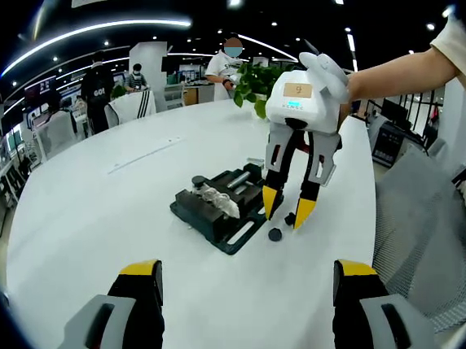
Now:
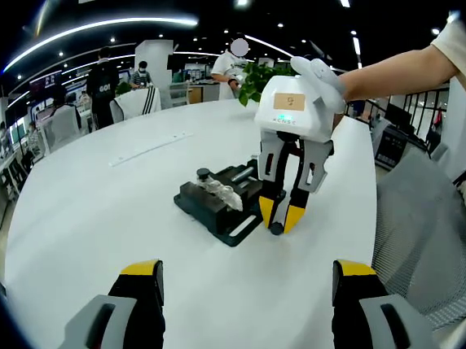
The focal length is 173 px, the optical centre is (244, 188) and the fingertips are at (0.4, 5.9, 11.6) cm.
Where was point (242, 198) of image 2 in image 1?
[239, 206]
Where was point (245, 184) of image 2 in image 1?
[242, 189]
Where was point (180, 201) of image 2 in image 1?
[176, 209]
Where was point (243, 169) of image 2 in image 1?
[239, 174]
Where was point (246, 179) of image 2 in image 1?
[243, 184]
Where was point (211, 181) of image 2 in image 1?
[207, 189]
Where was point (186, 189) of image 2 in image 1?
[181, 198]
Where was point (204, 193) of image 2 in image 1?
[200, 201]
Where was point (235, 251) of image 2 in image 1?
[233, 259]
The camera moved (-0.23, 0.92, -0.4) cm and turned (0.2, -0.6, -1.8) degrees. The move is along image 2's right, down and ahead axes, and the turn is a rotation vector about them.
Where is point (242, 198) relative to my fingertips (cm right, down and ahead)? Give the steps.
Same point in image 1: (239, 206)
Lens distortion: small
Corrected for the turn = (239, 206) rotated by (-0.2, 0.6, 1.8) degrees = (240, 206)
Shift in y = 206 - 198 = 8 px, too small to triangulate
Depth by eye ~ 23.8 cm
Right of the camera = (x - centre x) * depth / focal length = (242 - 244) * 23.8 / 173 = -0.3 cm
Down from the camera = (y - centre y) * depth / focal length = (198 - 188) * 23.8 / 173 = 1.4 cm
From the fingertips = (right, down, depth) - fingertips = (-0.3, 1.4, 23.8) - (0.4, 5.9, 11.6) = (-0.7, -4.5, 12.2) cm
Between the fingers? no
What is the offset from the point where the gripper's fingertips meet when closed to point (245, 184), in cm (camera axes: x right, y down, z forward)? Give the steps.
Same point in image 1: (242, 189)
Lens distortion: small
Corrected for the turn = (242, 189) rotated by (-0.2, 0.6, 1.8) degrees = (244, 190)
Shift in y = 190 - 184 = 6 px, too small to triangulate
Depth by eye ~ 28.4 cm
Right of the camera = (x - centre x) * depth / focal length = (245 - 244) * 28.4 / 173 = 0.2 cm
Down from the camera = (y - centre y) * depth / focal length = (184 - 188) * 28.4 / 173 = -0.7 cm
From the fingertips = (right, down, depth) - fingertips = (0.2, -0.7, 28.4) - (0.4, 5.9, 11.6) = (-0.2, -6.6, 16.8) cm
Between the fingers? no
